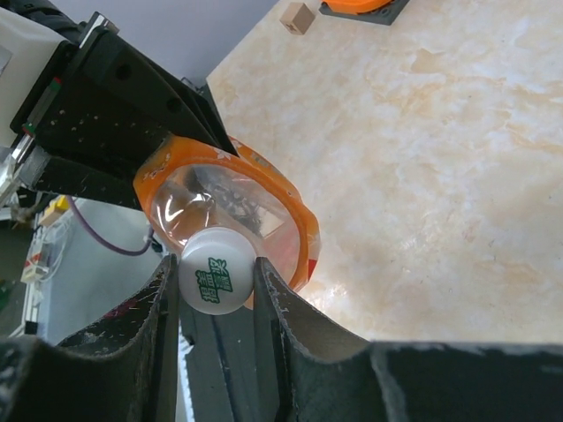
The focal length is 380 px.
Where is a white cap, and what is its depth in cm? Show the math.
Position in the image: (216, 265)
Endpoints: (211, 313), (221, 227)
Span in pixels = sqrt((221 - 211)**2 + (313 - 227)**2) = 87 px
Physical span ~ 3.2 cm
Depth = focal length * physical span / span in pixels = 380 * 3.2 / 87 = 14.0 cm
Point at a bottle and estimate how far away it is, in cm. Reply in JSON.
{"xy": [229, 214], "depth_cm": 17.8}
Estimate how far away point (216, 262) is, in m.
0.138
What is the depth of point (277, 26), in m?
0.599
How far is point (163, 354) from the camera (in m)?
0.093
